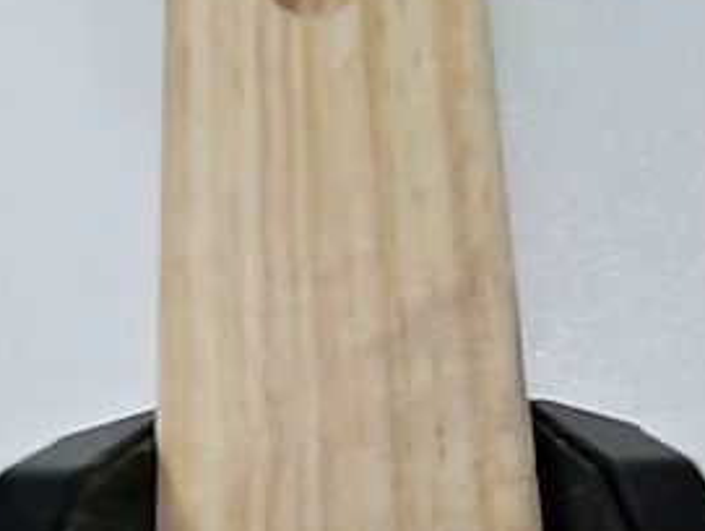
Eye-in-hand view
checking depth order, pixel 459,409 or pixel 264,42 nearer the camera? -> pixel 459,409
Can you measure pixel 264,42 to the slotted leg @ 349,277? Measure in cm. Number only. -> 3
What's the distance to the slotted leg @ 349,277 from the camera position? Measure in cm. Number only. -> 9
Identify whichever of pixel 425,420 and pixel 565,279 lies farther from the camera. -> pixel 565,279
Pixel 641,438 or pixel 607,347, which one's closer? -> pixel 641,438
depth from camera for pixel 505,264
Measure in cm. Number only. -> 9
